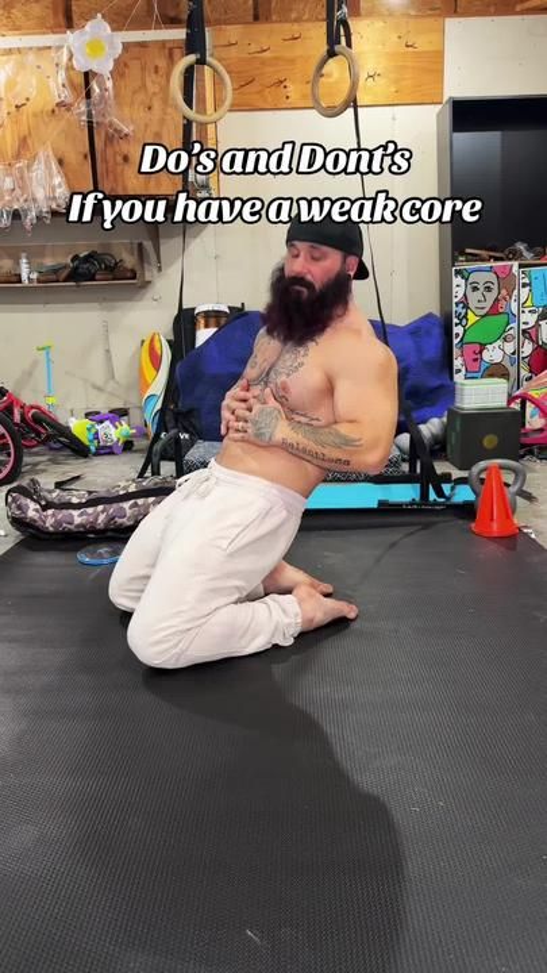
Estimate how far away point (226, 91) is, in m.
2.113
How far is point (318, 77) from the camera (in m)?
2.141
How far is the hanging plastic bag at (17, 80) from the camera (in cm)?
435.5
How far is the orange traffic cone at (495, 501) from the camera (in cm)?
248.6
